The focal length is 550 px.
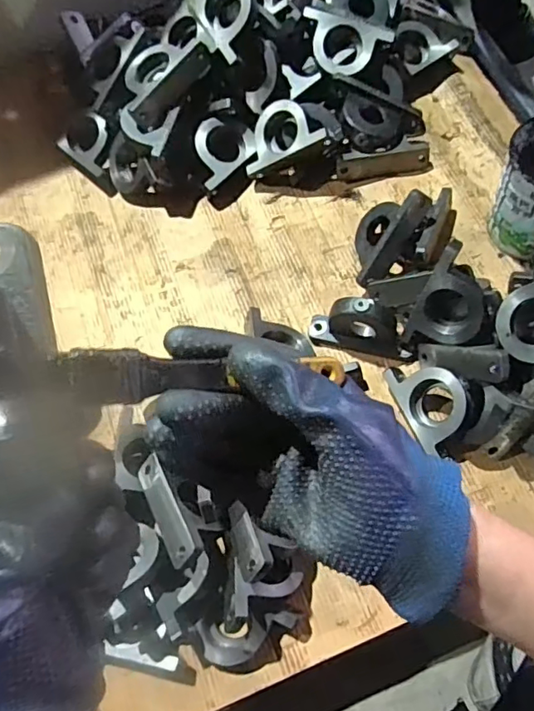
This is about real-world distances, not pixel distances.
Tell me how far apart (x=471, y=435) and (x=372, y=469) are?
469 mm

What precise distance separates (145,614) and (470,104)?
0.93 meters

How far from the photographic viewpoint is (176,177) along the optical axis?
0.90 m

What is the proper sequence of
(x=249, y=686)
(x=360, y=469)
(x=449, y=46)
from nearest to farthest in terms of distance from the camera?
(x=360, y=469) → (x=249, y=686) → (x=449, y=46)

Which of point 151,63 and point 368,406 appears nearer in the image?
point 368,406

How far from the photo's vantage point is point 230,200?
3.076 feet

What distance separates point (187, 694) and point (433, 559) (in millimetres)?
539

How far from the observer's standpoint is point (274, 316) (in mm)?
835

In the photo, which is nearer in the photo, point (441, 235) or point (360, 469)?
point (360, 469)

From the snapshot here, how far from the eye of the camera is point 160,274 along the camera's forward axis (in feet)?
2.95

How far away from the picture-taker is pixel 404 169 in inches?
35.01

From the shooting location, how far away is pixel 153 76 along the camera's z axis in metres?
0.89

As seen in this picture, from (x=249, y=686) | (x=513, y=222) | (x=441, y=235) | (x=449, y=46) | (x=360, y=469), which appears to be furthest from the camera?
(x=449, y=46)

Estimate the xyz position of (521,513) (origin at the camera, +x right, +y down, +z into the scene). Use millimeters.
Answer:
(331, 205, 657)

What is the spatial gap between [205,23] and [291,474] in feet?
2.76

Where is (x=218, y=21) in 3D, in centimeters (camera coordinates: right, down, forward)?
(-6.5, -50.3, 89.0)

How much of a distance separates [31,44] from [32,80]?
8.9cm

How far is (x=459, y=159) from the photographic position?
3.008 feet

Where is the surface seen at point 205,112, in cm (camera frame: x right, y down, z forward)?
(-9.0, -38.7, 93.6)

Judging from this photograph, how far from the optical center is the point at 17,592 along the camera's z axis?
0.24m

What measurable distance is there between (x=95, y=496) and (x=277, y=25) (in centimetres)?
86.2

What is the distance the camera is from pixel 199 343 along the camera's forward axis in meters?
0.26

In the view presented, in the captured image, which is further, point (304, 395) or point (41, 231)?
point (41, 231)
